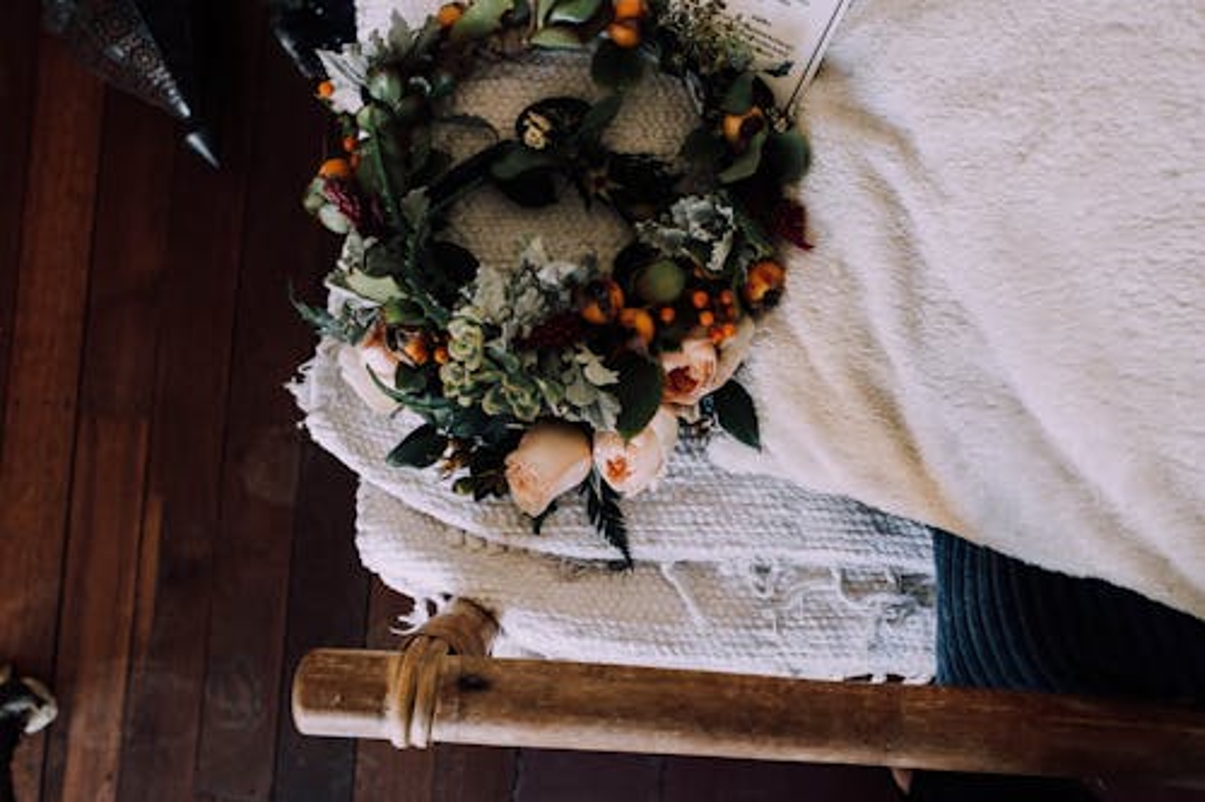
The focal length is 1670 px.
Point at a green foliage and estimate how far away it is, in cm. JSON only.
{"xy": [606, 514], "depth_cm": 113.7}
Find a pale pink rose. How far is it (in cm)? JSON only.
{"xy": [548, 466], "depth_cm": 106.2}
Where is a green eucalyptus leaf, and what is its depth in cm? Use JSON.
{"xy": [637, 393], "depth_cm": 103.0}
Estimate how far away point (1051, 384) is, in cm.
96.7
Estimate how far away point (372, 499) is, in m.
1.158
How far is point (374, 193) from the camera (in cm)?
103.6
